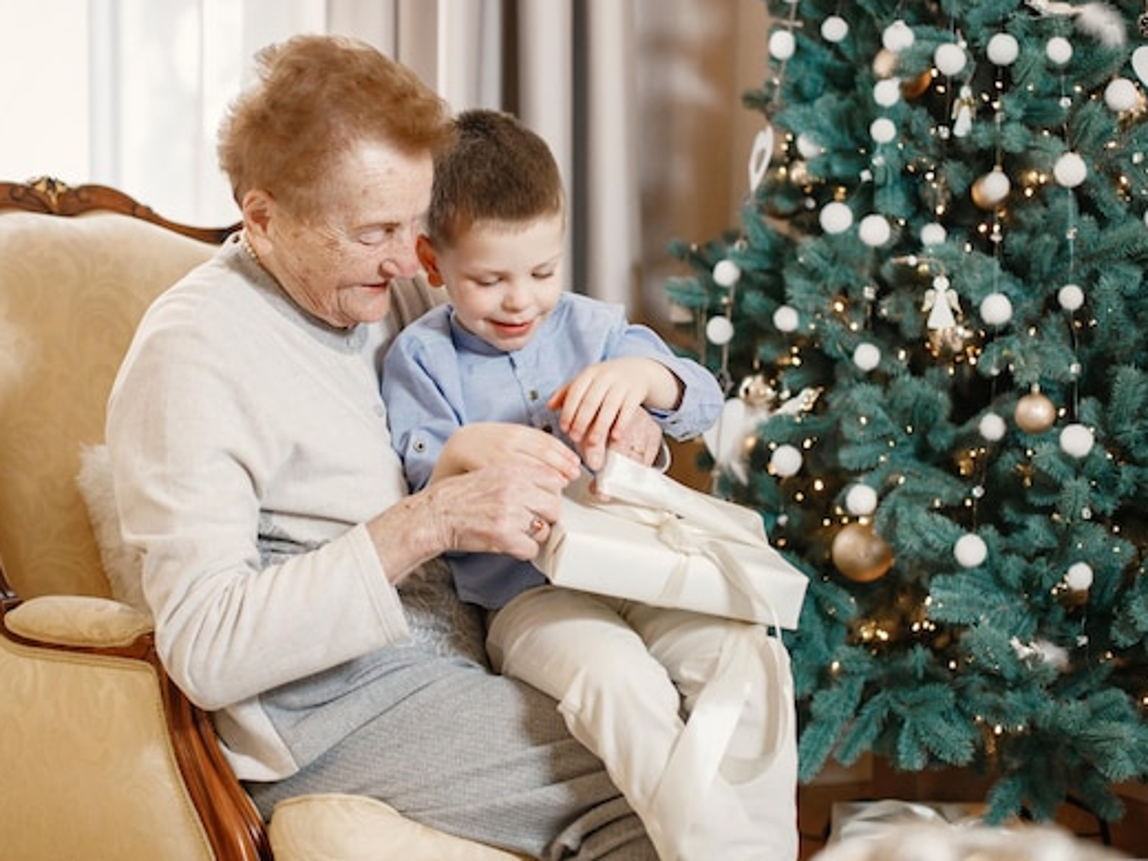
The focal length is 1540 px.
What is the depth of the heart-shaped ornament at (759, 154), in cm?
275.8
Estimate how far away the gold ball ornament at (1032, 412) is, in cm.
254.9
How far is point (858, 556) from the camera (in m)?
2.676
